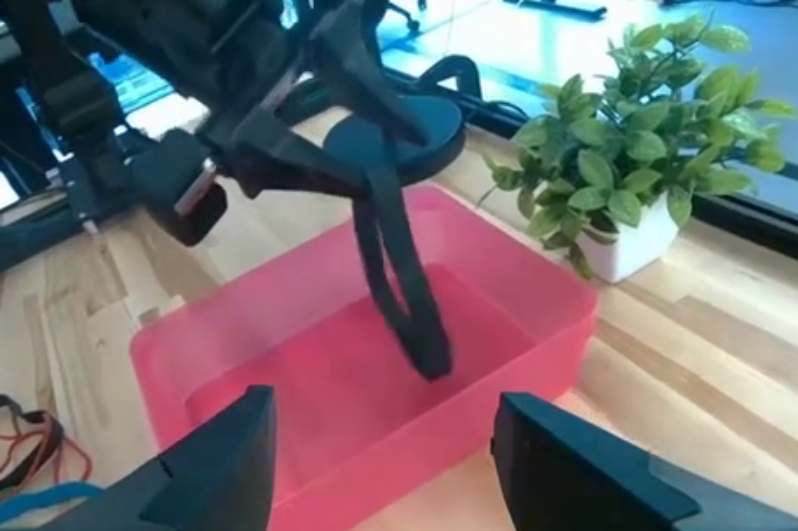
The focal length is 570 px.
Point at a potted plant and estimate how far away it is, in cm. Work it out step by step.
Location: (631, 145)
Edge pixels: (528, 223), (740, 70)
Span in the image = √((740 − 528)² + (223 − 70)²) = 261 px
Real span ≈ 14.5 cm
Distance = focal length × real span / span in the image = 570 × 14.5 / 261 = 31.7 cm
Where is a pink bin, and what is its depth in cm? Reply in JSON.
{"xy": [286, 331], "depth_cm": 45.1}
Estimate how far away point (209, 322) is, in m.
0.417
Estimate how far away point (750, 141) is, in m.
0.314
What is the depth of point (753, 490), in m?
0.280
